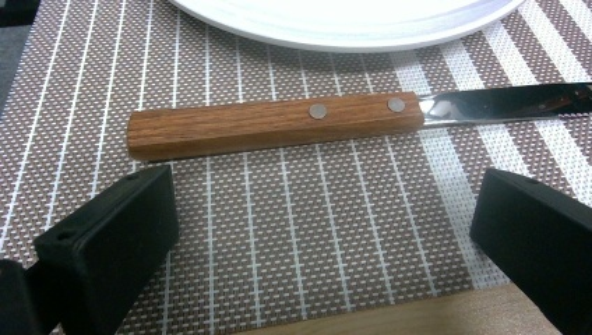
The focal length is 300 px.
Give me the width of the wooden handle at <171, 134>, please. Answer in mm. 14 millimetres
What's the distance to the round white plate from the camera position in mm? 121 millimetres
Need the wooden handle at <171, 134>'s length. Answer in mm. 96 millimetres
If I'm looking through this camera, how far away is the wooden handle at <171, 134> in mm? 94 millimetres
